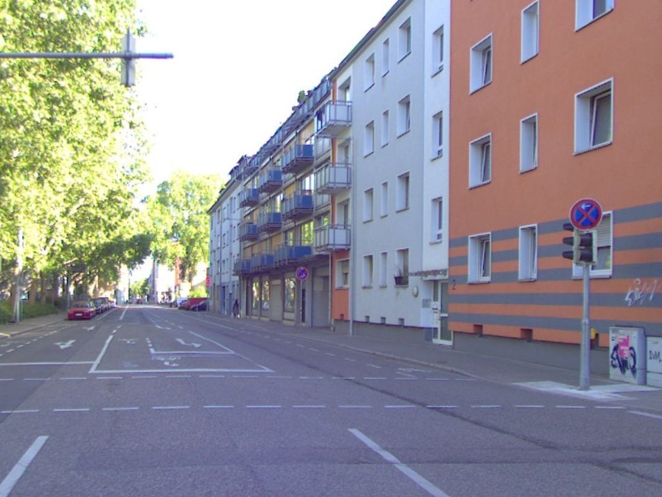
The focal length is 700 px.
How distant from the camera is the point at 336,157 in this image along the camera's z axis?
115 feet

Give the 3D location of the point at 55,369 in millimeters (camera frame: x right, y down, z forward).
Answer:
(-6059, 2553, 14648)

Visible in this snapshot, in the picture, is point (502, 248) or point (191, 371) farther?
point (502, 248)

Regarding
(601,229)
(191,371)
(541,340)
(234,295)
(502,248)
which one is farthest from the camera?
(234,295)

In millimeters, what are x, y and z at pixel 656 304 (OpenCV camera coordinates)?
(6241, 1082, 14565)

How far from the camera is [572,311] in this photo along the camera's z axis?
16996mm

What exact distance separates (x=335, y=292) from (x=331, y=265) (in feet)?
4.20

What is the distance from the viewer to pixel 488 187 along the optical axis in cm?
2095

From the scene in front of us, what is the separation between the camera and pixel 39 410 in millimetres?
9003

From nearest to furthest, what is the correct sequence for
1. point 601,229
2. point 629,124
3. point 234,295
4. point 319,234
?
point 629,124 → point 601,229 → point 319,234 → point 234,295

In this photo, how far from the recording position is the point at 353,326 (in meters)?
31.5

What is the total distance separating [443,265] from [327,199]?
14.8m

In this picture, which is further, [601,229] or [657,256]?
[601,229]

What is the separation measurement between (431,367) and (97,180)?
113ft

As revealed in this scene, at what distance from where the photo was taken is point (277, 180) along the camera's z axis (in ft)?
156

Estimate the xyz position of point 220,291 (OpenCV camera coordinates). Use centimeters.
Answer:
(-1236, 458, 7694)

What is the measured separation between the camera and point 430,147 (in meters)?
24.9

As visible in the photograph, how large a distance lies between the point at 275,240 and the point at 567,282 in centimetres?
3405

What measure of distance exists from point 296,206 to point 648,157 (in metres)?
26.1

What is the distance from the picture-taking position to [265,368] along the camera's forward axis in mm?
15523

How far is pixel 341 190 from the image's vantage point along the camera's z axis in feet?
113

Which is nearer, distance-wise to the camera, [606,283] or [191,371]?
[191,371]

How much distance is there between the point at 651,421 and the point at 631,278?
5905 millimetres
